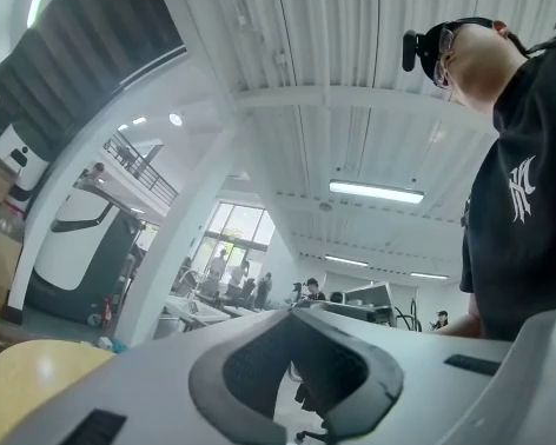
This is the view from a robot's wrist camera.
- Is the spot at (353, 161) nearer the camera than the spot at (160, 270), or is it the reverse?
- The closer one is the spot at (160, 270).
- What distance is the spot at (376, 204) from the camera at?
- Close to 262 cm.
- Given 480 cm, is the spot at (343, 181) nearer the camera than that? (yes/no)
- Yes.
- Estimate the distance that separates the spot at (455, 166) and the spot at (343, 181).
- Just about 139 cm.
- Looking at this photo, what's the depth of the spot at (206, 72)?
- The depth is 129 cm.
- What's the depth of the spot at (455, 166) in this frame?
- Roughly 147 cm from the viewpoint.
- Range to the spot at (184, 197)?
- It's roughly 149 cm from the lens.
